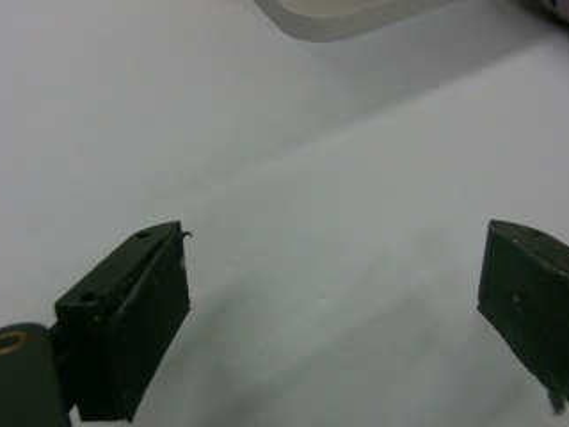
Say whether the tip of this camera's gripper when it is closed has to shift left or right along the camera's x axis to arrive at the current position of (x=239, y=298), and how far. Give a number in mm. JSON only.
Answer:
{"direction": "left", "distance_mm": 29}

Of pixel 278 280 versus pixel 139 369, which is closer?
pixel 139 369

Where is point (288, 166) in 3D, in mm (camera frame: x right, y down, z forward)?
(2, -17, 142)

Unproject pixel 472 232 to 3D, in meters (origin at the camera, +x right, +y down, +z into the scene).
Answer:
(0.063, 0.006, 0.127)

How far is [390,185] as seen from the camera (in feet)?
0.45

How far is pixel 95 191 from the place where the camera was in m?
0.14

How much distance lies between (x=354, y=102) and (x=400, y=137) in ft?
0.08

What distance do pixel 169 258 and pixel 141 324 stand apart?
16 millimetres

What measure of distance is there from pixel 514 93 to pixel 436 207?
77 millimetres

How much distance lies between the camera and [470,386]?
0.10 m

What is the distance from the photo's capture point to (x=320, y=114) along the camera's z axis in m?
0.16

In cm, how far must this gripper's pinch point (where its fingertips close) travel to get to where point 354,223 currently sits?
1.9

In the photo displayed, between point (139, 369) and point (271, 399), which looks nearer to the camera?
point (139, 369)

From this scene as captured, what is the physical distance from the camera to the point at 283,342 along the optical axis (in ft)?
0.35

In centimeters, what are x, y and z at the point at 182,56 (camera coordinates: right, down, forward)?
(-4.6, -7.1, 17.6)

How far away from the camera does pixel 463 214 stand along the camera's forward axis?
0.428 ft

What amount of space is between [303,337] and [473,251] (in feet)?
0.20

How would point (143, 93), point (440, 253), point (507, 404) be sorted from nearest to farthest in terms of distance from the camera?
point (507, 404) < point (440, 253) < point (143, 93)

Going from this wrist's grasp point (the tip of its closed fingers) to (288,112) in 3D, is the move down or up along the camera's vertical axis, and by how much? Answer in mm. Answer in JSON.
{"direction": "up", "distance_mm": 48}

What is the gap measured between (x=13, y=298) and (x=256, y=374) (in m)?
0.07

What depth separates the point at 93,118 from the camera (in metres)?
0.15

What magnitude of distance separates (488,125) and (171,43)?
145 millimetres

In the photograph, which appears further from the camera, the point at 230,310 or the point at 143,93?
the point at 143,93

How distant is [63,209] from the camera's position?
13.2cm

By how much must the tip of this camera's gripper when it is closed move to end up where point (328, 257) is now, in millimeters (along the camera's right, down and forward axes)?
(-2, 6, 9)

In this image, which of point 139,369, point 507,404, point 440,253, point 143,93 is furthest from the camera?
point 143,93

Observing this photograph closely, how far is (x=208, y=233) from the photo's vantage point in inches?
4.99
